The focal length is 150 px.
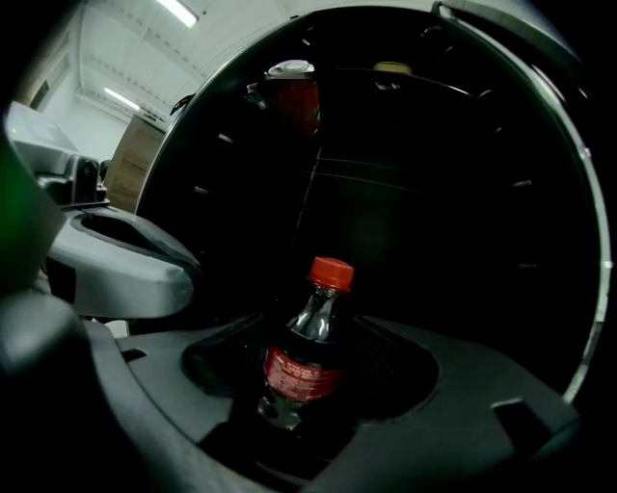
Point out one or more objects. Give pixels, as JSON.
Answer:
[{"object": "soda bottle", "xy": [302, 350]}, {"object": "pale lid", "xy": [291, 68]}]

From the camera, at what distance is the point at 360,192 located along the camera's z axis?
0.335m

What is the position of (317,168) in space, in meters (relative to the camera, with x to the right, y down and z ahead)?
(0.028, -0.204, 0.371)

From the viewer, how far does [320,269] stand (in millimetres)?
89

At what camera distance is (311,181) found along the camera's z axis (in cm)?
37.0

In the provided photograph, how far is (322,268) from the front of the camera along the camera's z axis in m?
0.089

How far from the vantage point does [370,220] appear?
32.2 centimetres

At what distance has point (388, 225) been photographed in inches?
12.12

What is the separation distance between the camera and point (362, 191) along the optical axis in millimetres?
334

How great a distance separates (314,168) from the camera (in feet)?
1.218

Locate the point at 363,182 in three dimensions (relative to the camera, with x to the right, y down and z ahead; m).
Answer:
(0.141, -0.153, 0.335)
